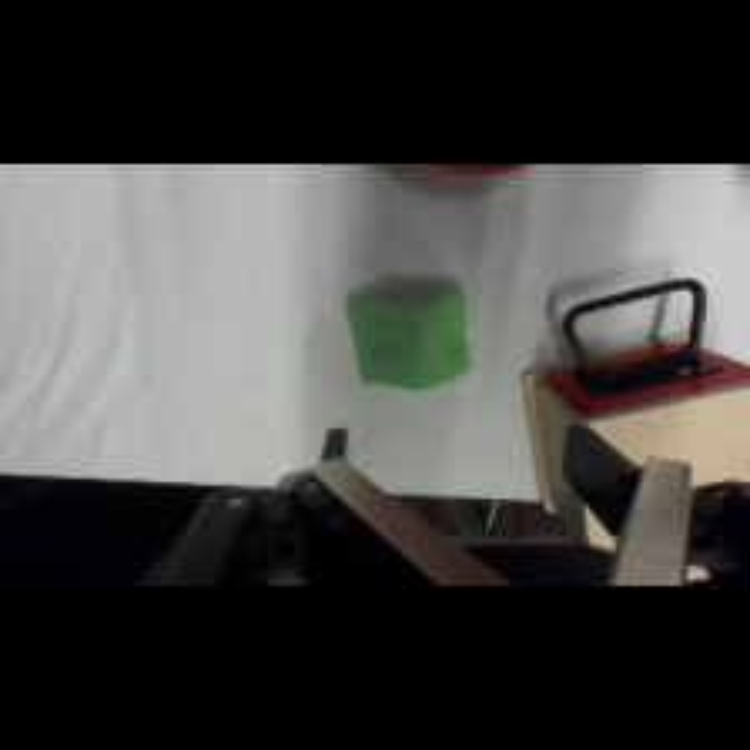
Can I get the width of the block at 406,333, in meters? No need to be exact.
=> approx. 0.09 m
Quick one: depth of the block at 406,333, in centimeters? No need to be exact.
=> approx. 32 cm
